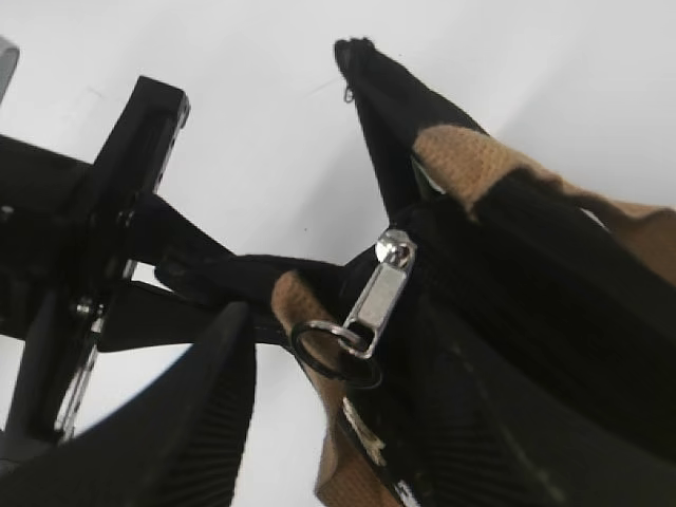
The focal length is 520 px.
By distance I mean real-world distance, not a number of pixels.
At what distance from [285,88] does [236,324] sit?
33.7cm

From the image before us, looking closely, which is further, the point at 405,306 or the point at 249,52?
the point at 249,52

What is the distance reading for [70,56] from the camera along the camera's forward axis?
541 millimetres

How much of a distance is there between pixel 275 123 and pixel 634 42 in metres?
0.25

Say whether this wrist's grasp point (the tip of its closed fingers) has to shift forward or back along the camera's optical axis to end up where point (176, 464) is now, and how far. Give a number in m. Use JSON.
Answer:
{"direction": "back", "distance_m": 0.055}

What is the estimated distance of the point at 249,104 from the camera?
425 mm

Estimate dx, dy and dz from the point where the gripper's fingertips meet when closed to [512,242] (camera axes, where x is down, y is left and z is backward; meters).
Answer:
(-0.023, -0.049, -0.022)

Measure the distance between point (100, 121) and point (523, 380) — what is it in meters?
0.50

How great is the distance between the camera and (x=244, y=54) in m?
0.44

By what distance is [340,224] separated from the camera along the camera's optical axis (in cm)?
36.5

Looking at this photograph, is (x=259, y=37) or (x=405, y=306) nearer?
(x=405, y=306)

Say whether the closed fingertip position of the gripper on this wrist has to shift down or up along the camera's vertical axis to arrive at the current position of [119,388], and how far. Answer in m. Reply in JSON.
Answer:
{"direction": "down", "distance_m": 0.090}

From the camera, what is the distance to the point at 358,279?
0.16 m

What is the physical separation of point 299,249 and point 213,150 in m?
0.12

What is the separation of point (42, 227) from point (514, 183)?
16.3cm

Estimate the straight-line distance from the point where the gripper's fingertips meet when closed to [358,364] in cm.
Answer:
2.9

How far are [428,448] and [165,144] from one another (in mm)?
184

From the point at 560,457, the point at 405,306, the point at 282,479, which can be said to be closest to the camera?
the point at 560,457

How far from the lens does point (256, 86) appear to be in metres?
0.42

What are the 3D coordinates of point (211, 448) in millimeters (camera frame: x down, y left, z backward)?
(35, 21, -84)

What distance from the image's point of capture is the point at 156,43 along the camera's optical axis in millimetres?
492

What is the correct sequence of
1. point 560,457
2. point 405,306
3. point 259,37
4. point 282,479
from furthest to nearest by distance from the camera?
point 259,37 > point 282,479 > point 405,306 > point 560,457

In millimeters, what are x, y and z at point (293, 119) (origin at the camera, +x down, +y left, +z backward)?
(-89, 37, -402)

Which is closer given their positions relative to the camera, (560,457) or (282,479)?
(560,457)

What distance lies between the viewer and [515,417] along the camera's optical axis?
7.3 cm

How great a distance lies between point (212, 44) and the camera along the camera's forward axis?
46.0 centimetres

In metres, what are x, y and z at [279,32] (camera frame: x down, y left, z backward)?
(-0.166, 0.050, -0.429)
